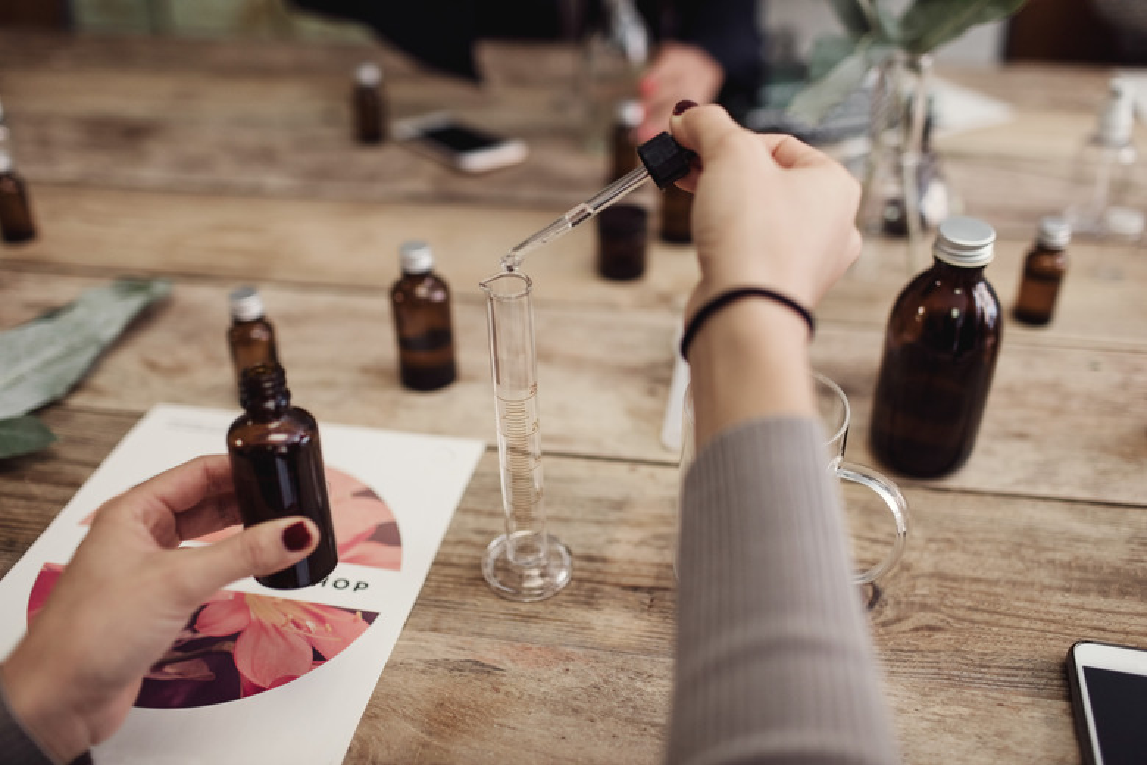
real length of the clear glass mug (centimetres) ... 11.7
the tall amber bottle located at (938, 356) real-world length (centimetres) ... 12.9
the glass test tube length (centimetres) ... 15.1
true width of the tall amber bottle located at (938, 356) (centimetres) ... 5.5
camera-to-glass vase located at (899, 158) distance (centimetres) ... 84.4
